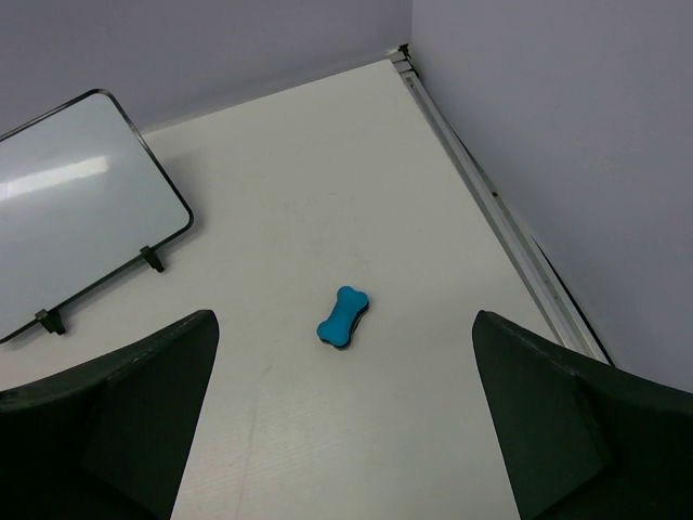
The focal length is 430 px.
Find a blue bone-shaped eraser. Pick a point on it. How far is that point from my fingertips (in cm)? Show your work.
Where the fingertips would meet: pixel (335, 312), depth ≈ 14.9 cm
Blue bone-shaped eraser: pixel (336, 330), depth ≈ 48.5 cm
Ahead = object depth − fingertip depth = 48.5 − 14.9 = 33.6 cm
Right of the fingertips ≈ -0.6 cm
Down from the fingertips ≈ 6.3 cm
Straight-line distance = √(ahead² + right² + down²) = √(33.6² + (-0.6)² + 6.3²) = 34.2 cm
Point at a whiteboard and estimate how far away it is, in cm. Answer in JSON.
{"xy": [88, 197], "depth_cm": 54.2}
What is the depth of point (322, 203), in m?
0.60
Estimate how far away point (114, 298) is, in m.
0.56
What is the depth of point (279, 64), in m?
0.73
